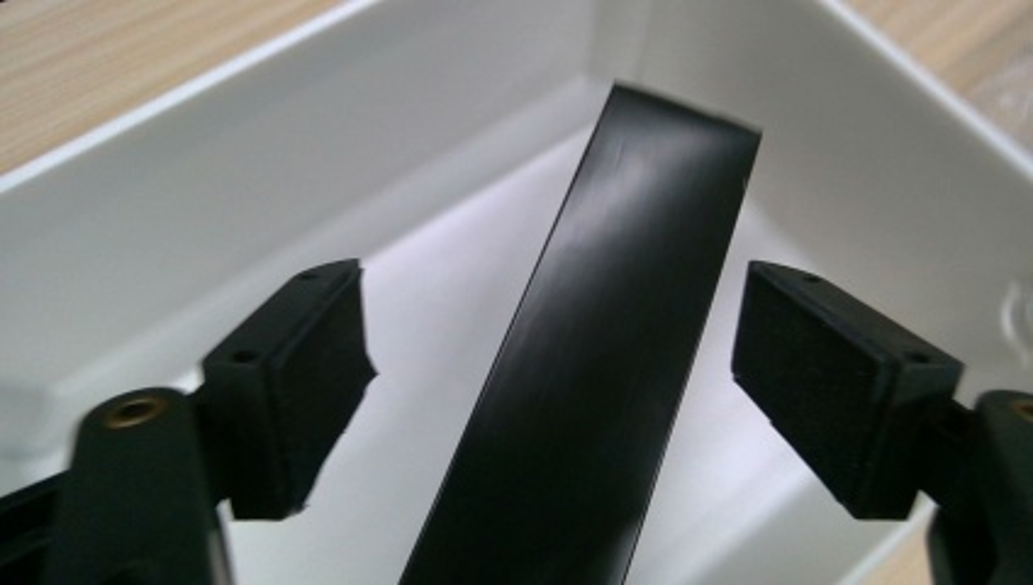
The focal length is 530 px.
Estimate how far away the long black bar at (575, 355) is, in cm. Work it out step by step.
Physical size ≈ 4.1 cm
Opposite edges: (509, 327), (677, 399)
Apparent size = √((677 − 509)² + (399 − 327)²) = 183 px
Depth = focal length × physical size / apparent size = 530 × 4.1 / 183 = 11.9 cm
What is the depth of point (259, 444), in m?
0.070
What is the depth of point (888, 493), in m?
0.074
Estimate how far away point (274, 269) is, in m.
0.206
